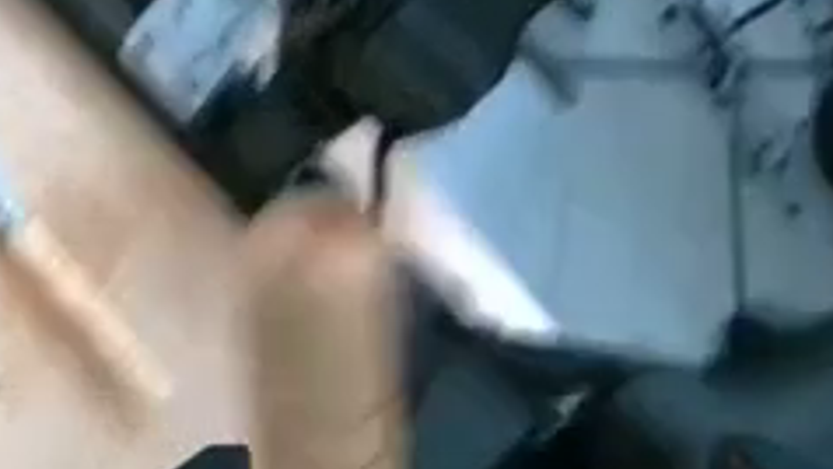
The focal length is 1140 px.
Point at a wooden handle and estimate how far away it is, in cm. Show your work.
Location: (29, 246)
Endpoints: (19, 230), (163, 397)
Size in pixels = √((163 − 19)² + (397 − 230)²) = 221 px
True size ≈ 9.3 cm
Distance = focal length × true size / size in pixels = 1140 × 9.3 / 221 = 48.0 cm
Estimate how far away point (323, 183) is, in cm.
60.5
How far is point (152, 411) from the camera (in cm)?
48.3
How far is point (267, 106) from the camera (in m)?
0.57
